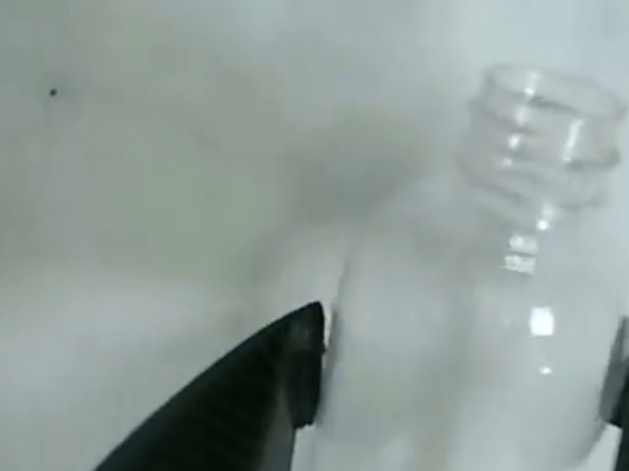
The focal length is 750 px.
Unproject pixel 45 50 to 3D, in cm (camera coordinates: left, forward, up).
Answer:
(4.1, 11.9, 2.8)

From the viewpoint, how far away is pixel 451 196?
127 mm

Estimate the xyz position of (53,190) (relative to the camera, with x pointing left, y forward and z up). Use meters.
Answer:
(0.042, 0.127, 0.007)

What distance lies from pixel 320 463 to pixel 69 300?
0.056 m

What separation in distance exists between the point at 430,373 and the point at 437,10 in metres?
0.064

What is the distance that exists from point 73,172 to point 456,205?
6.4 cm

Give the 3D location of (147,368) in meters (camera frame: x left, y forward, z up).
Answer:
(0.030, 0.139, -0.024)

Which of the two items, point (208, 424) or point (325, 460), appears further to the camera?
point (325, 460)

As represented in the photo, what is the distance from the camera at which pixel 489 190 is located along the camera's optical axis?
126 millimetres

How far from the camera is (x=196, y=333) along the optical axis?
5.39 inches

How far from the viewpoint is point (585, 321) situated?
5.22 inches

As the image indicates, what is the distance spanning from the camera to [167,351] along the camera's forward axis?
0.138m

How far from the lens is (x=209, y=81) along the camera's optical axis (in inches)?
4.77

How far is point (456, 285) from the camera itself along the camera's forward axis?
131 mm

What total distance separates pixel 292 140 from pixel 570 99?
0.047 m

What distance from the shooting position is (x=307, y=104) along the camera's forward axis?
0.123 meters

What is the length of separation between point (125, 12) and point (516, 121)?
0.210 feet

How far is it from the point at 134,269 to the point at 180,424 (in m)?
0.036

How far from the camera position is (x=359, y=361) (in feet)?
0.450

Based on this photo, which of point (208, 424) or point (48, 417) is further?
point (48, 417)
